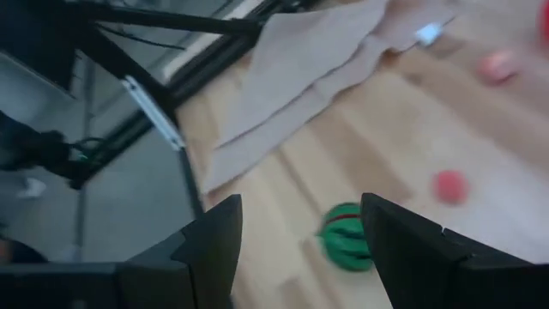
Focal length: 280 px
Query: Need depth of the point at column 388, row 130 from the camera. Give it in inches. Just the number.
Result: 12.8
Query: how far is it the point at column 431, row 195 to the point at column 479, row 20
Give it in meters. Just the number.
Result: 0.237
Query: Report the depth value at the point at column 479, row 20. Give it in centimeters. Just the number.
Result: 33.8
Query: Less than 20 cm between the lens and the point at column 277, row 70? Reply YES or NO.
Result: NO
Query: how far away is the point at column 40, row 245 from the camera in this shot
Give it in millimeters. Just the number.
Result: 2099
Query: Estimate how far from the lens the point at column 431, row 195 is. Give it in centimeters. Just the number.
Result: 27.2
